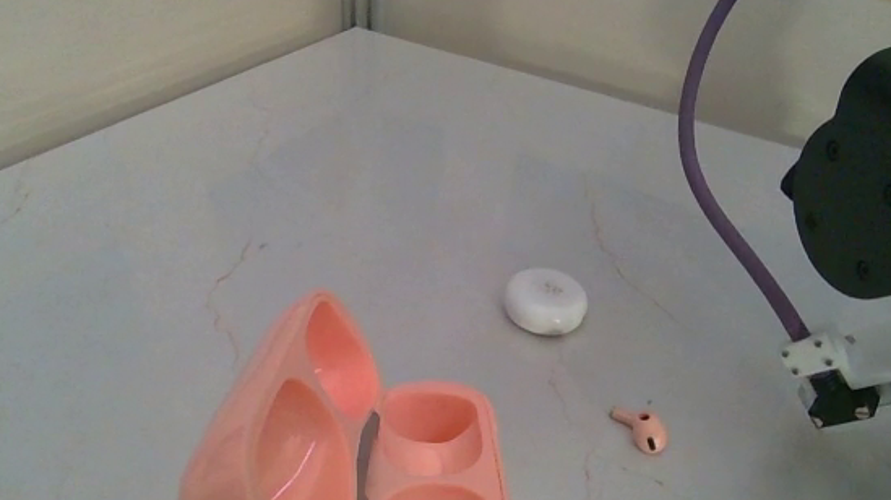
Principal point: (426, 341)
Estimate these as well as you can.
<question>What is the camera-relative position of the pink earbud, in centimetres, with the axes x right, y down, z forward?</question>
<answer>(10.8, 4.2, 31.1)</answer>
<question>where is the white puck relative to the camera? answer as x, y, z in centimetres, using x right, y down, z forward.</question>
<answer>(7.0, -2.2, 37.0)</answer>
